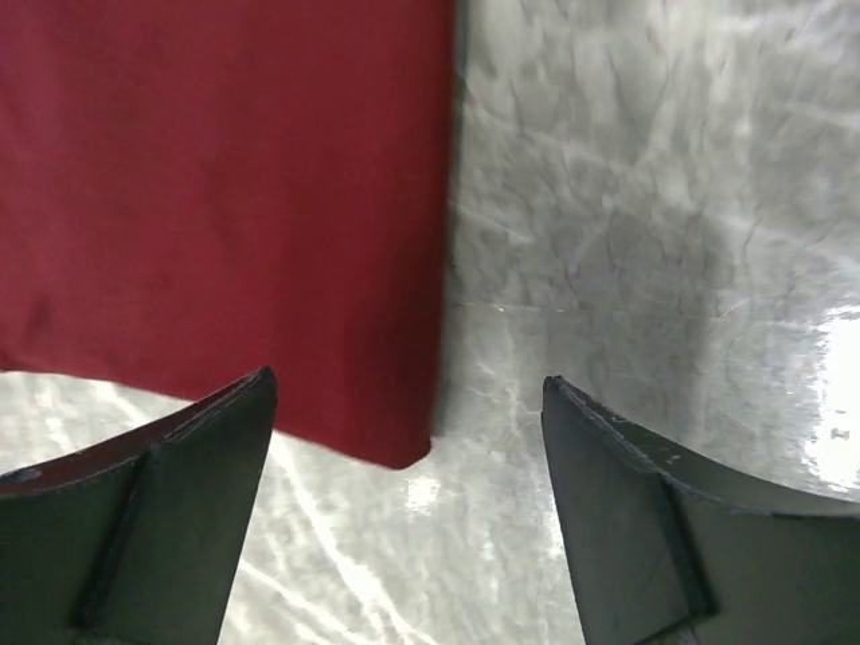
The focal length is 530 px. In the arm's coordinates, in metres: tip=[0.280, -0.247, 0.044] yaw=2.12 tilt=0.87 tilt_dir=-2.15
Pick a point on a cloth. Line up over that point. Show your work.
Cloth: pixel (225, 167)
Spot straight below the gripper: (455, 367)
Error right in the image ≈ -0.093 m
Error up in the image ≈ 0.071 m
Image right, in the arm's axes = (cos(yaw), sin(yaw)) = (cos(2.12), sin(2.12)) = (-0.522, 0.853)
Image up, in the arm's axes = (-sin(yaw), cos(yaw)) = (-0.853, -0.522)
Move = error right · image right + error up · image up = -0.093 · (-0.522, 0.853) + 0.071 · (-0.853, -0.522) = (-0.012, -0.116) m
Goal = tip + move = (0.280, -0.247) + (-0.012, -0.116) = (0.268, -0.363) m
Distance to move = √((-0.012)² + (-0.116)²) = 0.117 m
Lined up to begin with (within 0.02 m)? 0.117 ≥ 0.02, so no
